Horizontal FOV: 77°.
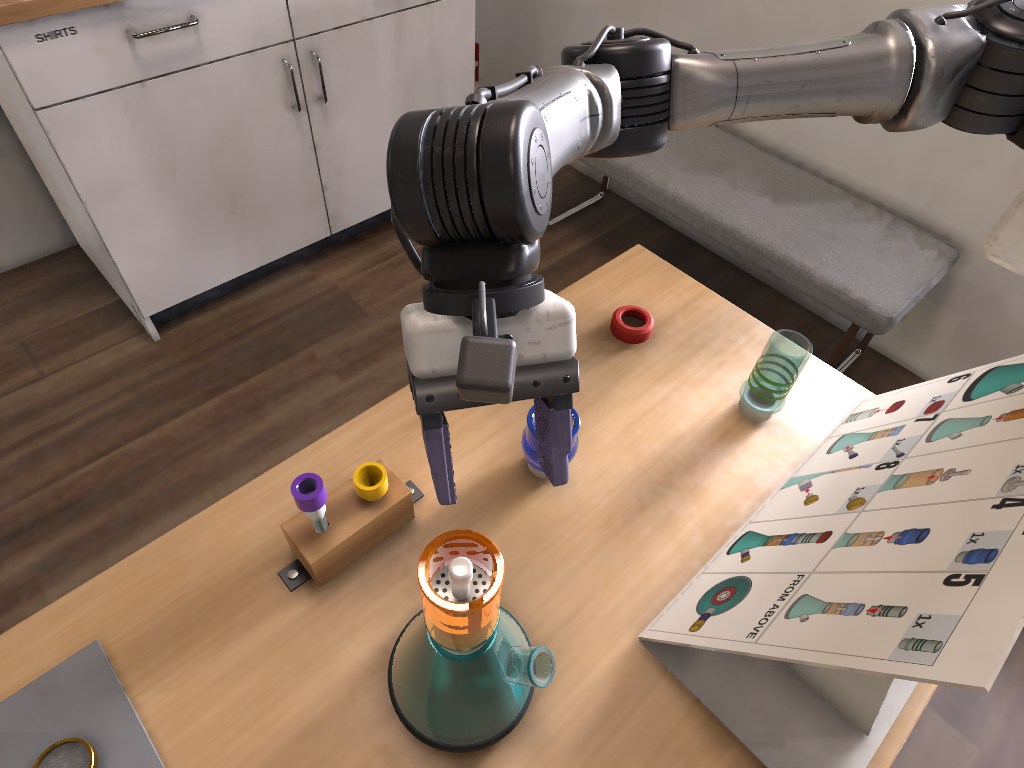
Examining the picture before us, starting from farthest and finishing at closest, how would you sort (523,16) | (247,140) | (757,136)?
1. (523,16)
2. (757,136)
3. (247,140)

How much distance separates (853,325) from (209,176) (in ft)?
5.482

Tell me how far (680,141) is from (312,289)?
3.998 ft

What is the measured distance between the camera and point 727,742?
0.531 m

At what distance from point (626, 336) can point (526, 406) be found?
168 millimetres

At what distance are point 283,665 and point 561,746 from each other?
0.243 meters

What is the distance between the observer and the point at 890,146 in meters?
1.692

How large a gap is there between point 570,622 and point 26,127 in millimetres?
1790

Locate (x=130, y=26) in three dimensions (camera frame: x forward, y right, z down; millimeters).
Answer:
(1351, -801, -750)

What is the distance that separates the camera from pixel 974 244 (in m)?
1.661

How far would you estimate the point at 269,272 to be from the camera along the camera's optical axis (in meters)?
2.074

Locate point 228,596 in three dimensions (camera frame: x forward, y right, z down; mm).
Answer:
(585, -257, 193)

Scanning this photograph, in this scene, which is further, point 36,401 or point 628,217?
point 628,217

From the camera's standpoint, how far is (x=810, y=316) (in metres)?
2.098

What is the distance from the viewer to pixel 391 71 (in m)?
1.852

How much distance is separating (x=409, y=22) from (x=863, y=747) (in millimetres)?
1911

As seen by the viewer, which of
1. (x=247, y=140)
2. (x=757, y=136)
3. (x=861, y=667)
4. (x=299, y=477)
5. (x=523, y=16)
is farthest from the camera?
(x=523, y=16)

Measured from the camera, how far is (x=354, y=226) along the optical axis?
2207 millimetres

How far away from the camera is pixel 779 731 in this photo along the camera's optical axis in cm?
53.6

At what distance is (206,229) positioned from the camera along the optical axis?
174.6 cm

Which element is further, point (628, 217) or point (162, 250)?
point (628, 217)

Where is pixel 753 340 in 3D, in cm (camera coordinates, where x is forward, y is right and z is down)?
(83.7, 31.4, -5.7)

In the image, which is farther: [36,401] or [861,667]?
[36,401]
